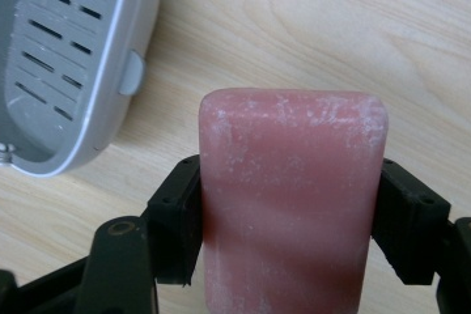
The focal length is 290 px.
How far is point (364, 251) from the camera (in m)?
0.084
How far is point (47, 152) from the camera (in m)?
0.144
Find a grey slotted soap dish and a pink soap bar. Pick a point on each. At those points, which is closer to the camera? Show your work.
Grey slotted soap dish: pixel (64, 46), depth ≈ 13.5 cm
Pink soap bar: pixel (292, 141), depth ≈ 7.4 cm
Comparison: 7.4 < 13.5
Closer to the camera: pink soap bar
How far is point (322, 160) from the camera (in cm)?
7.5
